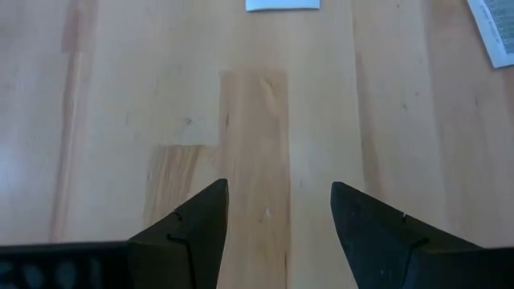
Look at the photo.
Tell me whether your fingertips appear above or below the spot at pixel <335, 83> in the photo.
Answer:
The fingertips appear below the spot at pixel <335, 83> in the photo.
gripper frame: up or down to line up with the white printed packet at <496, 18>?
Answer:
Move the gripper up.
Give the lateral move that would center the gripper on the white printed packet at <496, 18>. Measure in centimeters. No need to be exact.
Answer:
About 14 cm right, I think.
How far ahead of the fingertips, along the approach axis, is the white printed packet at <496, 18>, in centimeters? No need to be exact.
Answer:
9 cm or so.
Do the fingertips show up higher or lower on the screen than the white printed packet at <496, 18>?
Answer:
In the frame, the fingertips appear lower than the white printed packet at <496, 18>.
